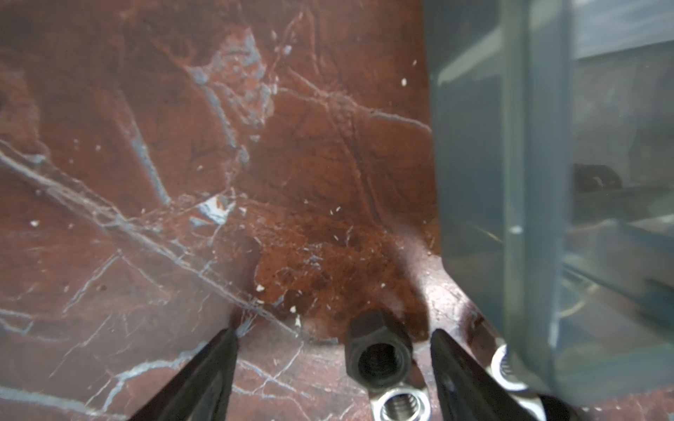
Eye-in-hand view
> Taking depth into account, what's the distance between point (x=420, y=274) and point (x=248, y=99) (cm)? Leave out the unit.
8.8
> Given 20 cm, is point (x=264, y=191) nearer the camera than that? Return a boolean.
true
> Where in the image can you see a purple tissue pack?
no purple tissue pack visible
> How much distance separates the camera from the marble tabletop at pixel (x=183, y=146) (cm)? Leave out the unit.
8.2
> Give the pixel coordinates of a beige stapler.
no beige stapler visible
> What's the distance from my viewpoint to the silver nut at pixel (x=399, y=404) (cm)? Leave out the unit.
9.6
